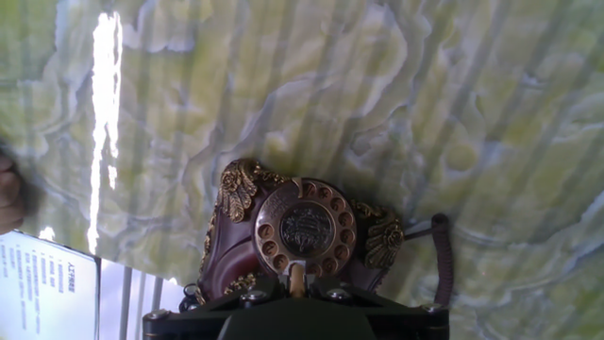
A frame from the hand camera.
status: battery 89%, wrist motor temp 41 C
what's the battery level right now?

89%

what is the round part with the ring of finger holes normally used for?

Dialing phone numbers

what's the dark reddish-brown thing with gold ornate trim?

A vintage-style rotary telephone

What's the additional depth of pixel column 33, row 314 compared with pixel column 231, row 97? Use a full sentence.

Relative to pixel column 231, row 97, pixel column 33, row 314 is further back by 0.192 m.

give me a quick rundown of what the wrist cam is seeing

An ornate vintage-style rotary telephone sits on a glossy green and white marbled surface, with the dark gripper at the bottom edge partly in front of it. A page or screen with printed text is at the lower left, and part of a hand shows at the left edge. A bright light reflection runs down the left side of the surface.

